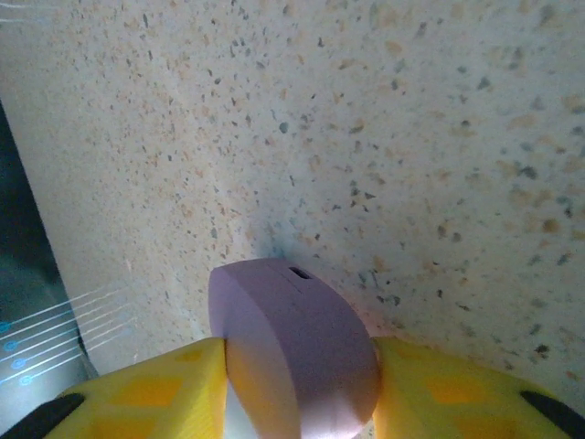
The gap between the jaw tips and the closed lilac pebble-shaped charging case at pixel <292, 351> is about 2.2 cm.
